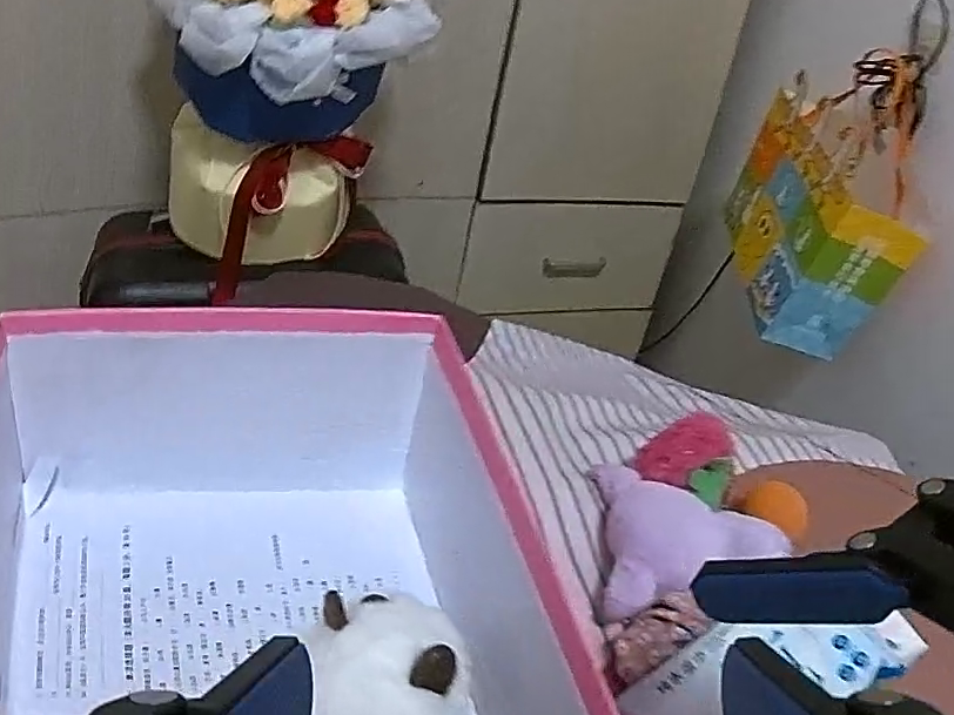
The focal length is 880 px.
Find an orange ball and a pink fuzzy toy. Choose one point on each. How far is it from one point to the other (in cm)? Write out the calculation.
Orange ball: pixel (768, 500), depth ≈ 48.0 cm
Pink fuzzy toy: pixel (690, 442), depth ≈ 47.3 cm
Difference in the image plane ≈ 5.8 cm
Depth difference = 48.0 - 47.3 = 0.7 cm
Total distance = sqrt(difference in the image plane^2 + depth difference^2) = sqrt(5.8^2 + 0.7^2) = 5.8 cm
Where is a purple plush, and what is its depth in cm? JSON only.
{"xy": [658, 532], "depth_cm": 43.4}
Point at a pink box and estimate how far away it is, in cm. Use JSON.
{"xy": [161, 484], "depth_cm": 41.6}
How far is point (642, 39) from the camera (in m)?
1.08
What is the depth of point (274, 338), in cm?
38.3
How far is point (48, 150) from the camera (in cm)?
87.7
